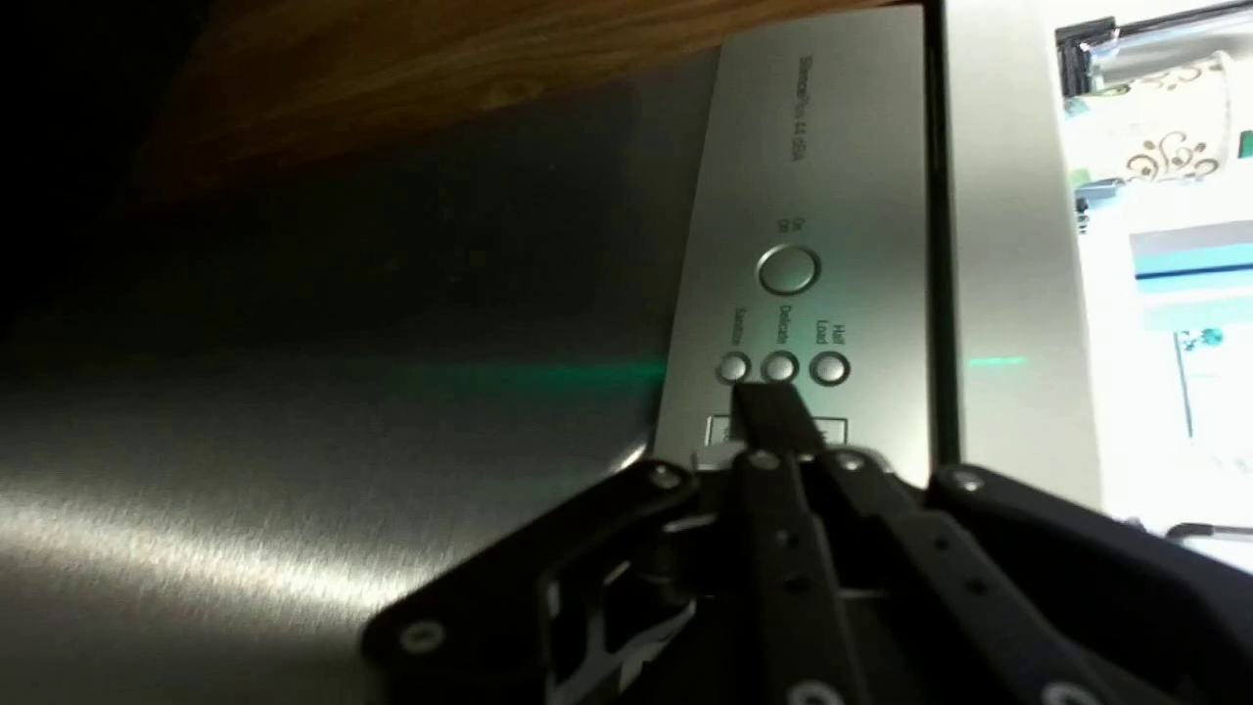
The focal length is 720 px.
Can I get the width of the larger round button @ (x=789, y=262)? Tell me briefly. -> That'd be about 2.2 cm.
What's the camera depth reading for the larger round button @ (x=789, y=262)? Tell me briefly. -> I'd say 27.2 cm.
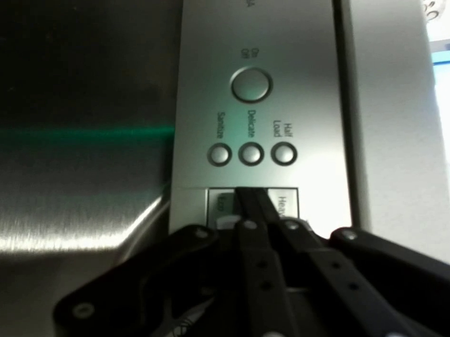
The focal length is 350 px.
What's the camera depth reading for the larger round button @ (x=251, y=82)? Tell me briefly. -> I'd say 19.7 cm.
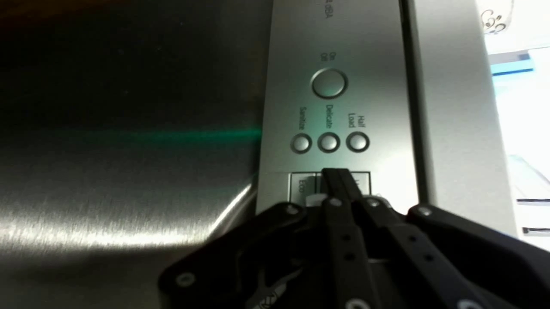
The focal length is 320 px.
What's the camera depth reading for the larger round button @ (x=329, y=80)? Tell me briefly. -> I'd say 20.4 cm.
